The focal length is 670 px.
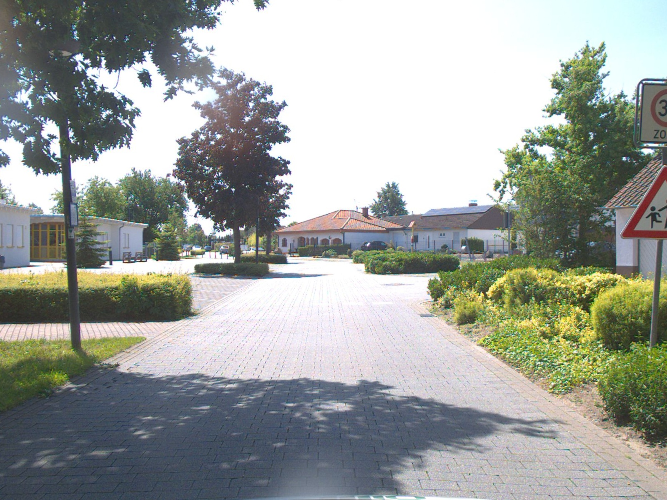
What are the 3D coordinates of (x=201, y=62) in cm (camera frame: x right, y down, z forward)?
(-154, -209, 784)

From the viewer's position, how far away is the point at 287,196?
196 feet

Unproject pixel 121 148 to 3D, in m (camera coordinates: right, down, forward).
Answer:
(-2.56, -1.17, 8.17)

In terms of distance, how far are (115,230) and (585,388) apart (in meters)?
60.9

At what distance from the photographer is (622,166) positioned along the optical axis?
28152 millimetres

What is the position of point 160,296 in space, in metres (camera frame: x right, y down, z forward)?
(-3.62, 0.93, 14.13)

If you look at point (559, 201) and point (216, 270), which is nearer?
point (559, 201)

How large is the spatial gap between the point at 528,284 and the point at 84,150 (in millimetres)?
7655

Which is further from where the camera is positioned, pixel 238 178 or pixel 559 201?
pixel 238 178

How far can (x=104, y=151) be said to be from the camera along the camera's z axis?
9.20 m

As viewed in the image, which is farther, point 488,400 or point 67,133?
point 67,133

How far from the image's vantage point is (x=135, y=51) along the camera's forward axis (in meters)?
6.86

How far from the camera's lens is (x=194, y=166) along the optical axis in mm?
35354

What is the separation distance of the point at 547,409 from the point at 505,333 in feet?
13.4

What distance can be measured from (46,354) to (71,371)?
1.49 metres

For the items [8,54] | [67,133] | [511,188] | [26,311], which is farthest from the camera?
[511,188]

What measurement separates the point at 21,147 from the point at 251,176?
1041 inches

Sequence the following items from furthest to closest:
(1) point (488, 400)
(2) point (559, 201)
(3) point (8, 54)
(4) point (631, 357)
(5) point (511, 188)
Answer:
(5) point (511, 188), (2) point (559, 201), (3) point (8, 54), (1) point (488, 400), (4) point (631, 357)

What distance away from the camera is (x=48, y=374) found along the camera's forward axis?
7910 millimetres

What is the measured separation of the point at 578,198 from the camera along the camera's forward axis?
2776 cm

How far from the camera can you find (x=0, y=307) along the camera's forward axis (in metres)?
13.1

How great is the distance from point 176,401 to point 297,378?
1484mm

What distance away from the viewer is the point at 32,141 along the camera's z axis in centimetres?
836
